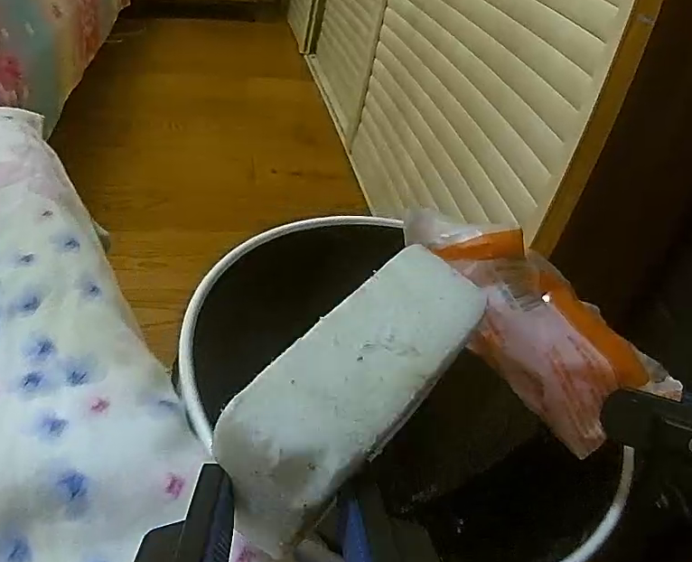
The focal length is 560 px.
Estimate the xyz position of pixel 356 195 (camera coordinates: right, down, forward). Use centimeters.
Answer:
(2.3, -17.8, 117.3)

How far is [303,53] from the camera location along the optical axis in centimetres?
178.9

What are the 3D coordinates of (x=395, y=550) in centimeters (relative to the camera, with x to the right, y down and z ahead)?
(0.9, 4.2, 8.3)

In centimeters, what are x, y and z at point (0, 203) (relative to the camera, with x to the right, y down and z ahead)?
(-15.1, -3.8, 21.6)

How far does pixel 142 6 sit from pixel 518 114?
1.778 meters

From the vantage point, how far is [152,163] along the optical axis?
1.110 meters

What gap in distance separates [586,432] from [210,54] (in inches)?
68.27

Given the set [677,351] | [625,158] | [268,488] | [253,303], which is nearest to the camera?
[268,488]

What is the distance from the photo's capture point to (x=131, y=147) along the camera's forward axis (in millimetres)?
1142

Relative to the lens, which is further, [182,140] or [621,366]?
[182,140]

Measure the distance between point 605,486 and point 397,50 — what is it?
0.974 meters

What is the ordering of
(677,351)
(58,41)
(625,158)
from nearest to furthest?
(625,158) < (677,351) < (58,41)

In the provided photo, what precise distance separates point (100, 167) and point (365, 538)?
1130 mm

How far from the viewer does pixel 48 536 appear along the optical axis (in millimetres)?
119

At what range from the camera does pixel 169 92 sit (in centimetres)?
137.8

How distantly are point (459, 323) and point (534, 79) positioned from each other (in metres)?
0.543

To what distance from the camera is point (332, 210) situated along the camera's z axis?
110.9cm

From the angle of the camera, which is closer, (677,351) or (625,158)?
(625,158)

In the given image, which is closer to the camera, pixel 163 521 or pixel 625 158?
pixel 163 521

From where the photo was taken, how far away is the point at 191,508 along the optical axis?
92mm

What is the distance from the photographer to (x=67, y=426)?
0.483ft

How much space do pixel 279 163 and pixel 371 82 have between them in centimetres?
27.0

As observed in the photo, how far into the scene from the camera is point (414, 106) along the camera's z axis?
36.78 inches
